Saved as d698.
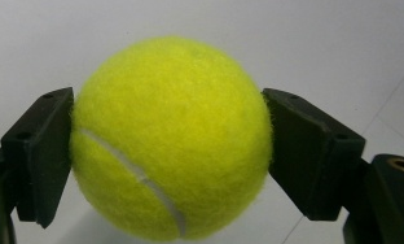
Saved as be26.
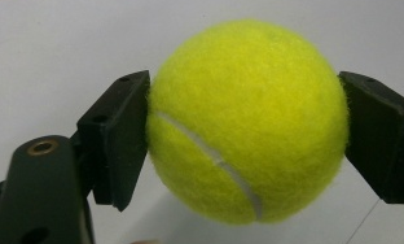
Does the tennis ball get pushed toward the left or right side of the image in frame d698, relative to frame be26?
left
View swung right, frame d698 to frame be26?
no
